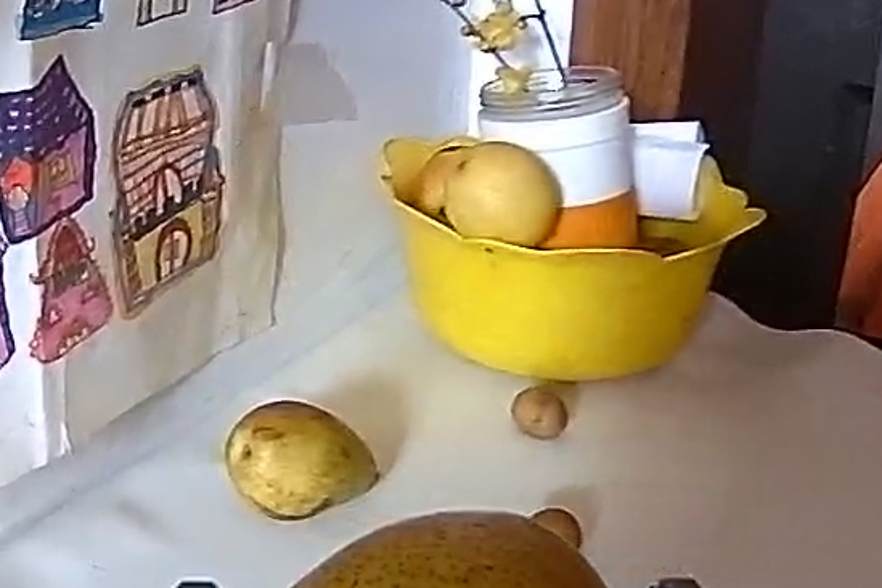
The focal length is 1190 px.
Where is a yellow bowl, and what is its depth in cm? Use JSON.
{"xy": [516, 310], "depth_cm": 62.8}
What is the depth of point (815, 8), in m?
0.890
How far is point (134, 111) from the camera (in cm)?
50.7
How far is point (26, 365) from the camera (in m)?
0.477
